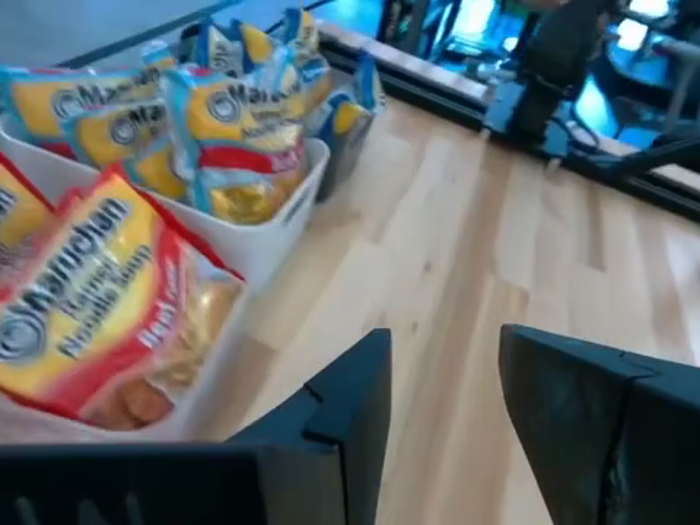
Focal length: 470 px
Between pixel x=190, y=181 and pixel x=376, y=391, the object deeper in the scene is pixel x=190, y=181.
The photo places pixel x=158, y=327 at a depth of 0.254 m.
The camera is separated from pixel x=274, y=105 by 0.344 m.
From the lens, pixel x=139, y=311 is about 0.252 m away.
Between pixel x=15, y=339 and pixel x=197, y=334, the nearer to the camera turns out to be pixel x=15, y=339.
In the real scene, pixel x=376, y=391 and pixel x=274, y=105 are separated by 0.304 m, point to point.
